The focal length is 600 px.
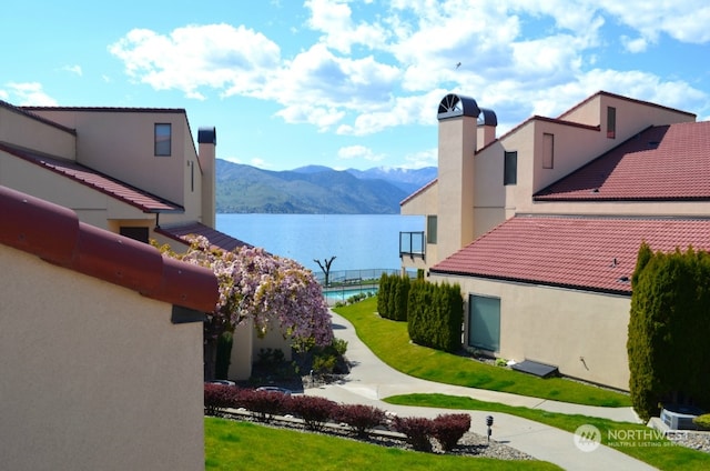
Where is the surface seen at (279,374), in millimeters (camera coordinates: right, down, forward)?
(-2959, 5421, 23484)

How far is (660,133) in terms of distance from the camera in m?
31.4

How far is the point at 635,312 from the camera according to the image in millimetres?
17000

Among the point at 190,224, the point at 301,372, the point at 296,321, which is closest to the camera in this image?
the point at 296,321

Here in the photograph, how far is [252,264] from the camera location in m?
19.0

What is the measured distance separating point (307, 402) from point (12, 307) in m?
10.6

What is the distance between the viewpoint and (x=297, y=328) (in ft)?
60.6

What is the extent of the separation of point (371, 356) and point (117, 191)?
13.2 metres

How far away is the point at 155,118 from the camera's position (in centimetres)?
2886

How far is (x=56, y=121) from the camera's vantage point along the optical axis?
28531 mm

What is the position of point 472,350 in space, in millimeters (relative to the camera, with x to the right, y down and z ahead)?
(4888, 4795, 25188)

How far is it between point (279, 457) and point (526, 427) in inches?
292

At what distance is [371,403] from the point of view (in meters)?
19.3

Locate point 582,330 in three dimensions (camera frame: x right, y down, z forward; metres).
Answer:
(7.91, 3.29, 20.94)

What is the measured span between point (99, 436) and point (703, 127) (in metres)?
32.1

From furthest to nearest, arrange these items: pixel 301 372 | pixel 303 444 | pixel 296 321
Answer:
pixel 301 372 > pixel 296 321 > pixel 303 444

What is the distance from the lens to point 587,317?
20.8 m

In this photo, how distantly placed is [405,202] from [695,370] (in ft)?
72.2

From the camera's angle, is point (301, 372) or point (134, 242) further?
point (301, 372)

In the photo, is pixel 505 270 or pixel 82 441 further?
pixel 505 270

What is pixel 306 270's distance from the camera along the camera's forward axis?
63.0ft

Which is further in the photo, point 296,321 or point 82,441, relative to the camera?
point 296,321

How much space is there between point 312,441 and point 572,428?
681 cm
